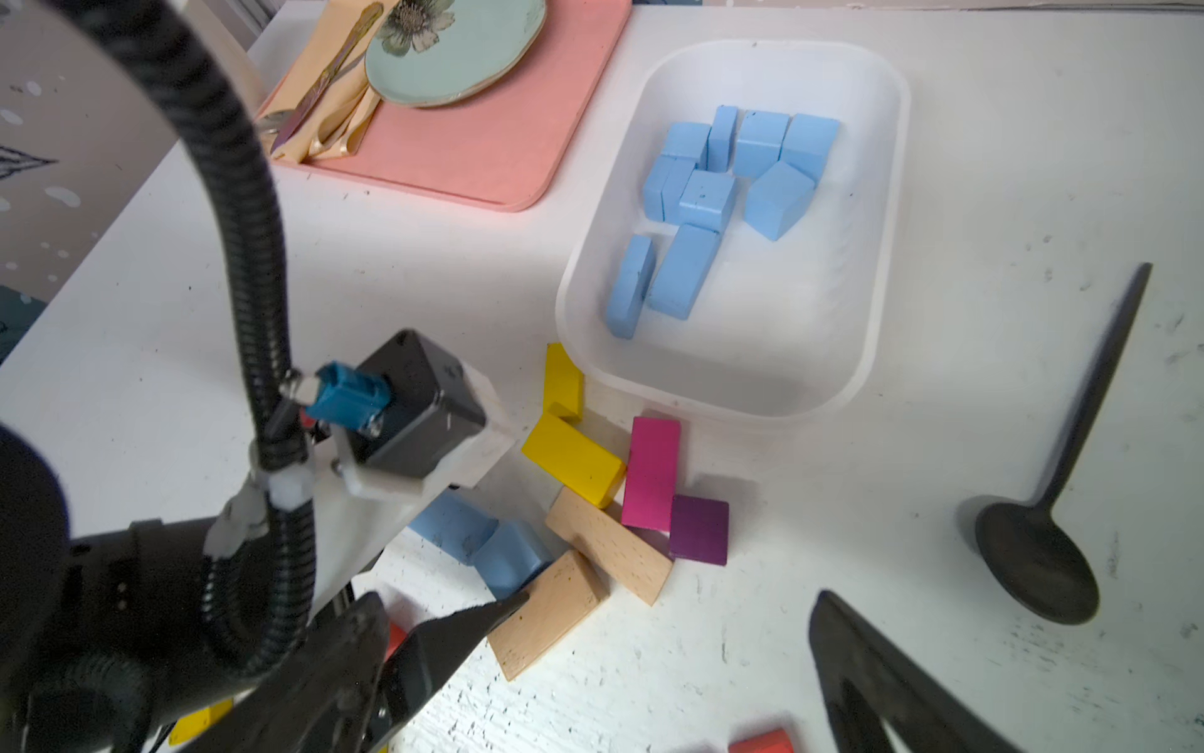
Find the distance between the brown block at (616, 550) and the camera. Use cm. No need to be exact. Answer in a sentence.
Measured from the camera, the brown block at (616, 550) is 24 cm away.
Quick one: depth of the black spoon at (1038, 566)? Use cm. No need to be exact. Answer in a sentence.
The z-distance from the camera to the black spoon at (1038, 566) is 20 cm.
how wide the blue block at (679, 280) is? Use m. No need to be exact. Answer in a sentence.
The breadth of the blue block at (679, 280) is about 0.03 m.
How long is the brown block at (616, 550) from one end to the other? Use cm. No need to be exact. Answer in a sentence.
The length of the brown block at (616, 550) is about 7 cm.
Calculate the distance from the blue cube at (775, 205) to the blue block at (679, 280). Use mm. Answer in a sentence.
The estimated distance from the blue block at (679, 280) to the blue cube at (775, 205) is 75 mm.
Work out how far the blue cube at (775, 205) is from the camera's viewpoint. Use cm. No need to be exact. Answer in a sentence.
In camera coordinates, the blue cube at (775, 205) has a depth of 28 cm.
